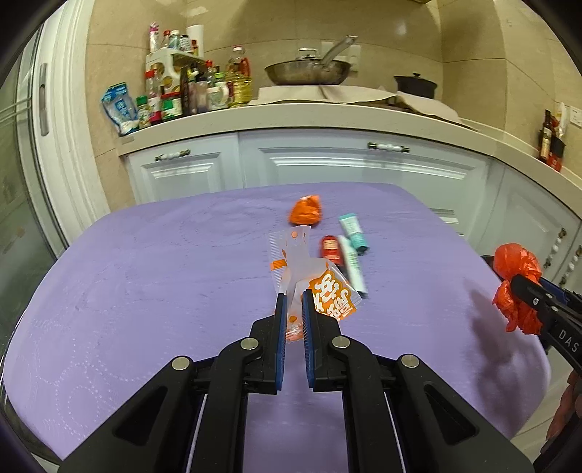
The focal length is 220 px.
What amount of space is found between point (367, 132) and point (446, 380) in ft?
1.78

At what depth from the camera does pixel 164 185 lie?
59.2 cm

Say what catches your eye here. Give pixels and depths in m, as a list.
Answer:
- purple table (146, 284): 0.232 m

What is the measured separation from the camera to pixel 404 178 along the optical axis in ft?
1.86

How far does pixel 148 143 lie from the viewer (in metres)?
0.51

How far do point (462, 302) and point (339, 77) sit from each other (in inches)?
29.38

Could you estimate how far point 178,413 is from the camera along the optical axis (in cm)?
4.3

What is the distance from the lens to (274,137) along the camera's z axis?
52.0cm

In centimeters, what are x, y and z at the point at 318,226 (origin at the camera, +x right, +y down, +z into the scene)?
(3.5, -2.7, 32.9)

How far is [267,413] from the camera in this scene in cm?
12.7

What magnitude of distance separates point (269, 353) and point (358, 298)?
2.99 inches

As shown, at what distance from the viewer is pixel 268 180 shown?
1.963 feet

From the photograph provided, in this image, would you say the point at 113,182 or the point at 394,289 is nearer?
the point at 394,289

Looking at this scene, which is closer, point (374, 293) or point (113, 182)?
point (374, 293)

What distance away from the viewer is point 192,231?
0.33 m

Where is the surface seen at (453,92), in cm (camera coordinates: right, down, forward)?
(78.8, -75.2, 69.9)

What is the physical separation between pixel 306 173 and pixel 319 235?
0.33 meters

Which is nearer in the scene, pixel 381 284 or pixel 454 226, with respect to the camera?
pixel 381 284
